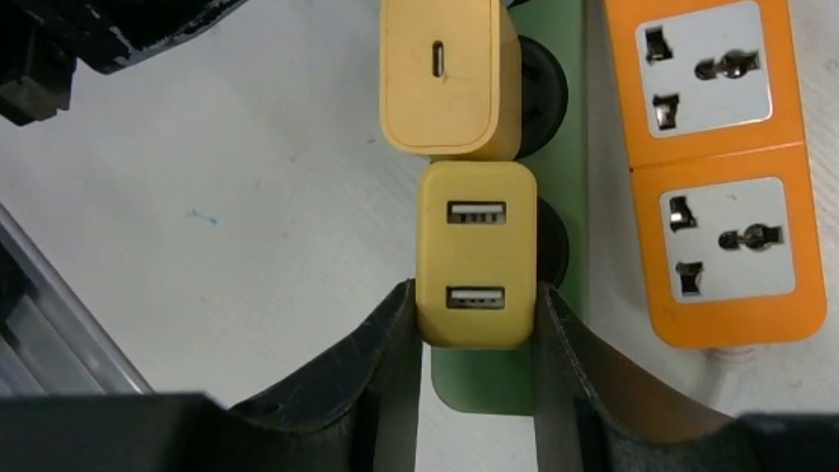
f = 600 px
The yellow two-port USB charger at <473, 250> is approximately 2.5 centimetres in width.
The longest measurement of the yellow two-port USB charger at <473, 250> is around 4.0 centimetres.
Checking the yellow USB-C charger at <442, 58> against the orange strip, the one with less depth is the yellow USB-C charger.
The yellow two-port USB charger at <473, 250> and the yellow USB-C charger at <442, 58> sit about 4.2 centimetres from each other.
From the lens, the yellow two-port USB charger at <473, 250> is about 12.8 centimetres away.
